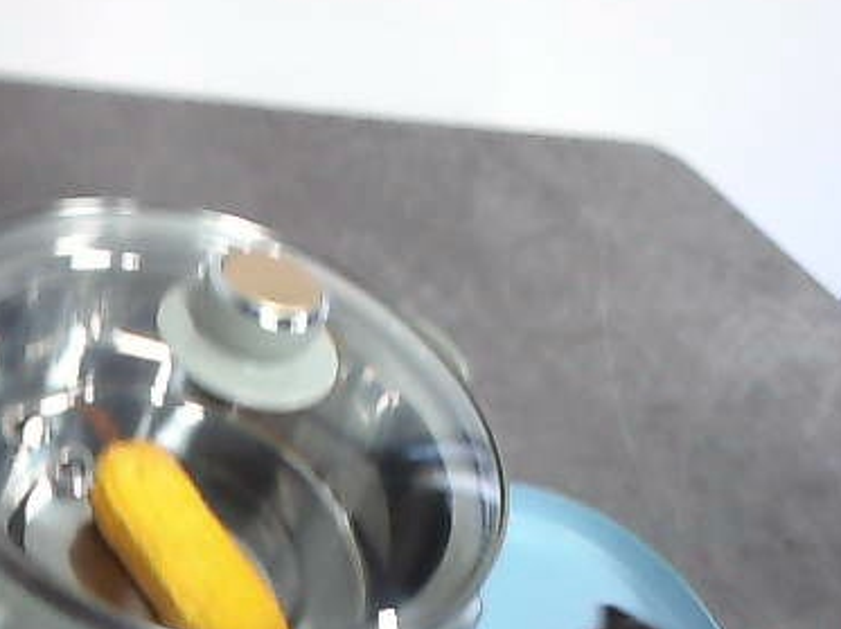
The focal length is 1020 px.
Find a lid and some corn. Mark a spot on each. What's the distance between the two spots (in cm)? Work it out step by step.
Lid: at (86, 323), depth ≈ 44.6 cm
Corn: at (181, 557), depth ≈ 40.1 cm
Difference in the image plane ≈ 10.7 cm
Depth difference = 44.6 - 40.1 = 4.5 cm
Distance = √(difference in the image plane² + depth difference²) = √(10.7² + 4.5²) = 11.6 cm
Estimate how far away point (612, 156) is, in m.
1.10
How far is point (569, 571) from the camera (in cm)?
59.8
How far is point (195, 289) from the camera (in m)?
0.38
